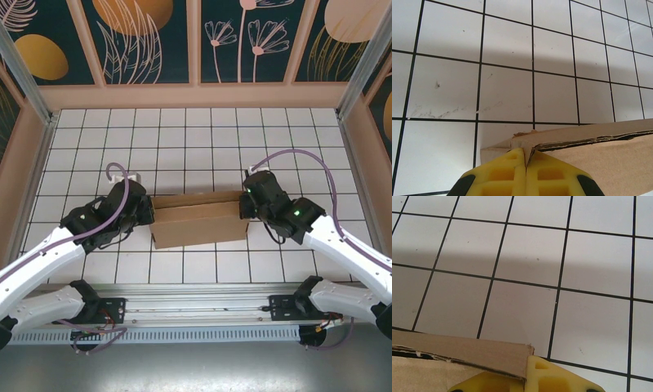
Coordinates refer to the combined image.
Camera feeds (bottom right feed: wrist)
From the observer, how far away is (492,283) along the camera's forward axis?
0.973ft

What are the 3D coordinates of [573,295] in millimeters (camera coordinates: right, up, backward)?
(72, -2, -280)

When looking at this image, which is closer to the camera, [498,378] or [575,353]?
[498,378]

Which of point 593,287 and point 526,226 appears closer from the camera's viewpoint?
point 593,287

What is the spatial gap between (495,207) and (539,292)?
0.562ft

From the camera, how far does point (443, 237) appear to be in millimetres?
330

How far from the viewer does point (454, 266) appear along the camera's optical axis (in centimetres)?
31.1

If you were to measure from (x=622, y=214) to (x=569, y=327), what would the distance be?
0.658ft

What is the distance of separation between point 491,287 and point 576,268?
128 mm

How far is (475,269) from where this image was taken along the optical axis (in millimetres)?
306

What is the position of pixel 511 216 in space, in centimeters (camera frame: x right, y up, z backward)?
(-1.8, 13.0, -33.1)

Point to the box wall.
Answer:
(459, 349)

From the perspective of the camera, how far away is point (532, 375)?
72 mm

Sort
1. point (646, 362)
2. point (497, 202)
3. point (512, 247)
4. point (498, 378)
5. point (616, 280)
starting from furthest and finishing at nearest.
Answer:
point (497, 202) → point (512, 247) → point (616, 280) → point (646, 362) → point (498, 378)

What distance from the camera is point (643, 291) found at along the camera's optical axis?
0.274 m

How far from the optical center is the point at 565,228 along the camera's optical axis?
31.5cm

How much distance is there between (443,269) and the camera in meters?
0.311

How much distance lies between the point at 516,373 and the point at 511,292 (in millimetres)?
219
